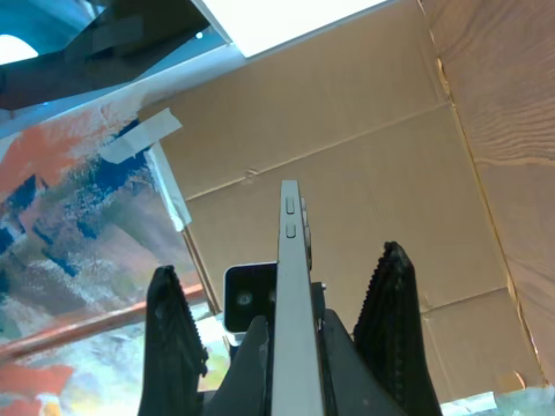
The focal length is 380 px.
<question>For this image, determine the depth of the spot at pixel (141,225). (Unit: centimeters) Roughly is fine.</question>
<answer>84 cm</answer>
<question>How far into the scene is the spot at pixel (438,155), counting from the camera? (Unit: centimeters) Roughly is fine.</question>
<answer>73 cm</answer>
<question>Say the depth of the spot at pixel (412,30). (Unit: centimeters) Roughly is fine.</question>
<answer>71 cm</answer>
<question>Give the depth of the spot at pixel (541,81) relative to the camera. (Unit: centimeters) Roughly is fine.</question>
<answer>43 cm</answer>
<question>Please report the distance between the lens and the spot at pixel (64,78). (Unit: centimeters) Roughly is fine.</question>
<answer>79 cm</answer>
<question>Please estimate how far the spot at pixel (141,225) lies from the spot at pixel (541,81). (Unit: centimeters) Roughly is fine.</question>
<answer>76 cm</answer>
